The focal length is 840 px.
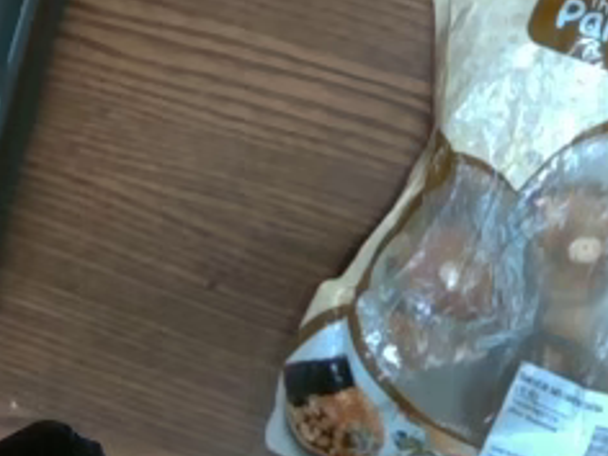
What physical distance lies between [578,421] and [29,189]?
22.4cm

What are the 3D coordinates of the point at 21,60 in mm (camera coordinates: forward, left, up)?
(307, 93, 57)

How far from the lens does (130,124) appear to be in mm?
341

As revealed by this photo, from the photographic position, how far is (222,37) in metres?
0.33

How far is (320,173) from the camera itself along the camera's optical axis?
0.32 meters

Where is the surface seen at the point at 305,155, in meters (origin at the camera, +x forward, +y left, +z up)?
(0.325, -0.001, 0.028)

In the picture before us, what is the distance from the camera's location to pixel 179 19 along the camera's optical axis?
0.34 meters

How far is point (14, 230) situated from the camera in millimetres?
353

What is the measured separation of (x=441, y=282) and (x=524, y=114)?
0.06m

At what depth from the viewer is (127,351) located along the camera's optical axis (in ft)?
1.12

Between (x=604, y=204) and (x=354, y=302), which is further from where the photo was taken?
(x=354, y=302)

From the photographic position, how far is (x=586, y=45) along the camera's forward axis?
10.64 inches

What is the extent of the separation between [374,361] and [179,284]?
87 mm

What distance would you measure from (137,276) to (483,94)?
0.15 m

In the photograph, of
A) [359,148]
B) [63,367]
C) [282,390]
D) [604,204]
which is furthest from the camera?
[63,367]

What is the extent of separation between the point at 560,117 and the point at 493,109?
23mm

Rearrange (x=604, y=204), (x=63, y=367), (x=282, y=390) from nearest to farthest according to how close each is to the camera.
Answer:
(x=604, y=204) → (x=282, y=390) → (x=63, y=367)

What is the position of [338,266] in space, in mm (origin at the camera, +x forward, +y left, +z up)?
(322, -14, -14)

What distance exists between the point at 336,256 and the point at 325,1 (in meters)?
0.10

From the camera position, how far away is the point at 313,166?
324 mm

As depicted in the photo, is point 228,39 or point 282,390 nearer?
point 282,390

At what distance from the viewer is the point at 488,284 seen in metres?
0.28

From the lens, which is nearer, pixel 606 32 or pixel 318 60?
pixel 606 32
